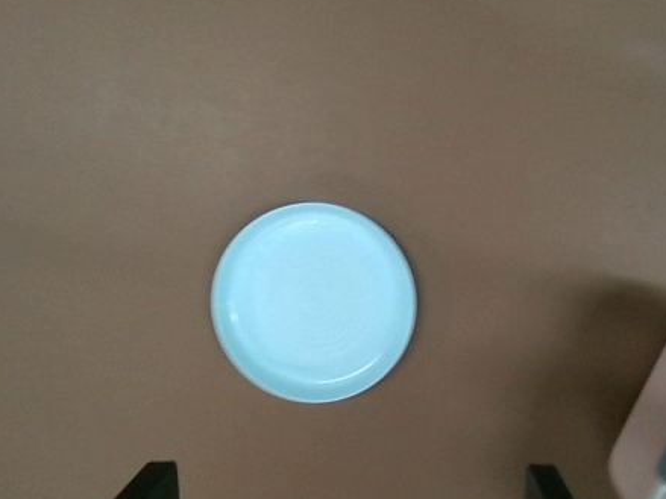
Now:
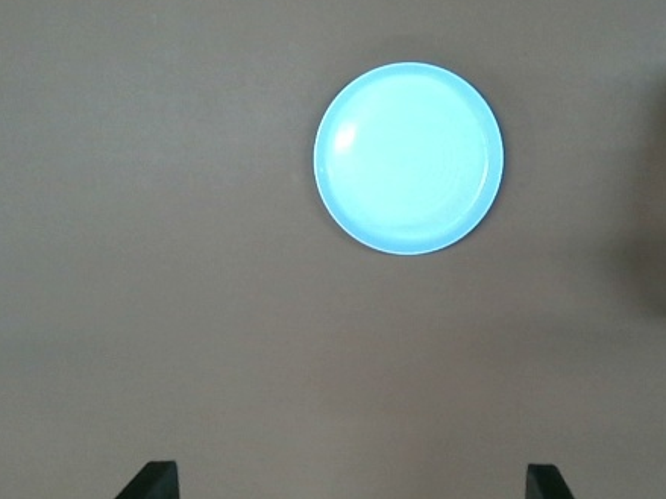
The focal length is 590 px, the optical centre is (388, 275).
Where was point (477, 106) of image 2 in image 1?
[396, 267]
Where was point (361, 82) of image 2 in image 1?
[283, 213]
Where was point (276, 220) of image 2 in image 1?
[164, 327]
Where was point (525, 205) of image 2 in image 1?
[426, 376]
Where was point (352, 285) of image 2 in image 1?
[228, 413]
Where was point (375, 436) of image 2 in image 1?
out of view
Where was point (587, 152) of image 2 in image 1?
[501, 339]
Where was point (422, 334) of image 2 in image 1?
[289, 480]
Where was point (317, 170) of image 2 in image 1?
[216, 290]
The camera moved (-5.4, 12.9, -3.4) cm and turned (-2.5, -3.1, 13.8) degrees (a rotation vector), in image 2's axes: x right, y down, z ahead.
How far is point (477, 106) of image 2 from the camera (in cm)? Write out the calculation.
Match in image 1: (396, 267)
Lens distortion: small
Corrected for the turn = (396, 267) rotated by (2.5, 3.1, -13.8) degrees = (422, 236)
Parallax in y = 236 - 106 = 130 px
Pixels from centre = 236 - 275 = -39 px
Depth = (focal length * move down - pixels from centre * move ahead) / parallax = (590 * 12.9 - (-39) * (-3.4)) / 130 = (7611 - 132.6) / 130 = 7478.4 / 130 = 57.5 cm
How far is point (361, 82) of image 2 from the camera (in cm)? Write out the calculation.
Match in image 1: (283, 213)
Lens distortion: small
Corrected for the turn = (283, 213) rotated by (2.5, 3.1, -13.8) degrees = (300, 211)
Parallax in y = 211 - 82 = 129 px
Pixels from centre = 211 - 275 = -64 px
Depth = (focal length * move down - pixels from centre * move ahead) / parallax = (590 * 12.9 - (-64) * (-3.4)) / 129 = (7611 - 217.6) / 129 = 7393.4 / 129 = 57.3 cm
